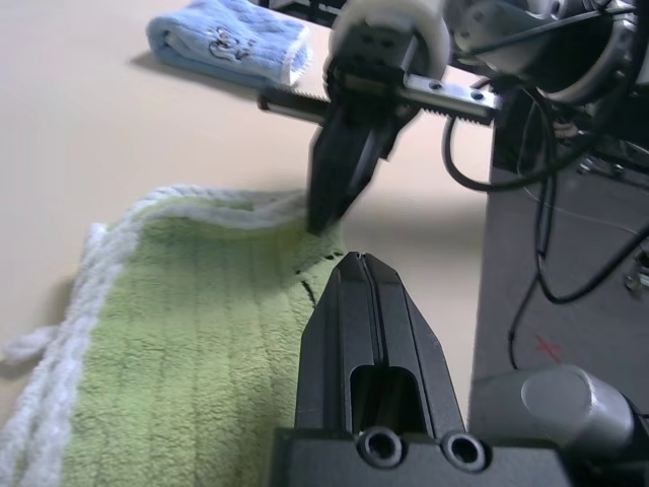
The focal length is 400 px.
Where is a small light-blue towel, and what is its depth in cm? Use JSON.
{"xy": [235, 41], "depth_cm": 36.8}
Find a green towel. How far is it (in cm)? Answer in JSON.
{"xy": [163, 385], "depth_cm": 15.2}
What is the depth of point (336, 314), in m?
0.093
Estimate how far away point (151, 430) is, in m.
0.141
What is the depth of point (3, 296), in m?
0.198
